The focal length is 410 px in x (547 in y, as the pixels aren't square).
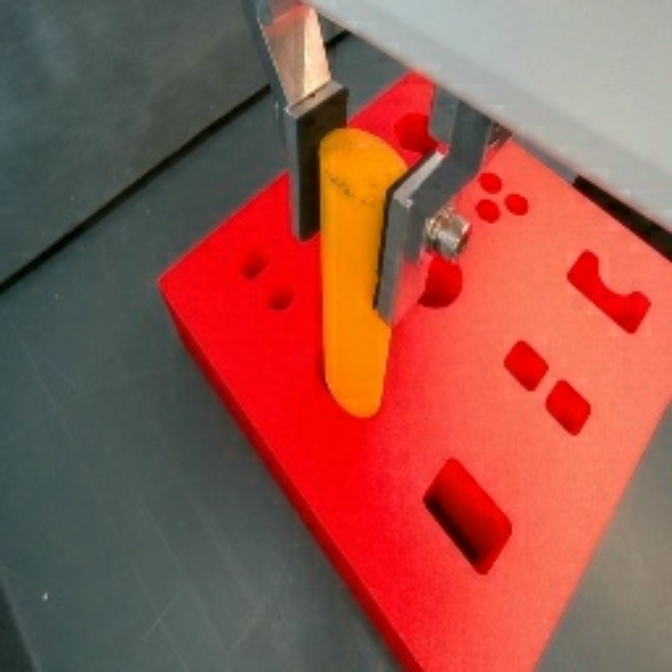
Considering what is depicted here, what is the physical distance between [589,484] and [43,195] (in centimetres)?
36.8

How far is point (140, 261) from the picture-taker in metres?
0.303

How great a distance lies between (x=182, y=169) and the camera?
0.342 m

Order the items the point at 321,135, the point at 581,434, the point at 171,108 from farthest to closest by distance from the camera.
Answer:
the point at 171,108 > the point at 581,434 > the point at 321,135

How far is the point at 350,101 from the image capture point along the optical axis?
378 mm

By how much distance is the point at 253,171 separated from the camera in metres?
0.340

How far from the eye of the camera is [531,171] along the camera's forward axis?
27.0 centimetres

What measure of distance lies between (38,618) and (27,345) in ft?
0.441

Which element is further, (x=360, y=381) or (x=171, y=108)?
(x=171, y=108)

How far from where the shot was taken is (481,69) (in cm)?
6.8

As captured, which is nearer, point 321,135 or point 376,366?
point 321,135

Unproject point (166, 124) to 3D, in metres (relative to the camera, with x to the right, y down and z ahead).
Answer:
(-0.133, -0.132, 0.336)

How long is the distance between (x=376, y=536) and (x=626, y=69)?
155 mm

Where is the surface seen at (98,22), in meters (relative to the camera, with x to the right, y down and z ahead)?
(-0.171, -0.177, 0.302)

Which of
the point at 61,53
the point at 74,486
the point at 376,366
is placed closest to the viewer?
the point at 376,366

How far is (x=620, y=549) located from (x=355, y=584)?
5.95 inches

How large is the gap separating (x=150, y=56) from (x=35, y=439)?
0.757ft

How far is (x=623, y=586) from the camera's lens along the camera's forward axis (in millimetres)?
216

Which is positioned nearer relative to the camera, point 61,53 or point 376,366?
point 376,366

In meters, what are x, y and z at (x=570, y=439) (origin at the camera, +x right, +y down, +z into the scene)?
(0.117, 0.037, 0.197)

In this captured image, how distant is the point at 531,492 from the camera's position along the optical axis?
187 millimetres

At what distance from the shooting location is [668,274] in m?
0.238

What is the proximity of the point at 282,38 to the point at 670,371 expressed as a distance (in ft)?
0.747
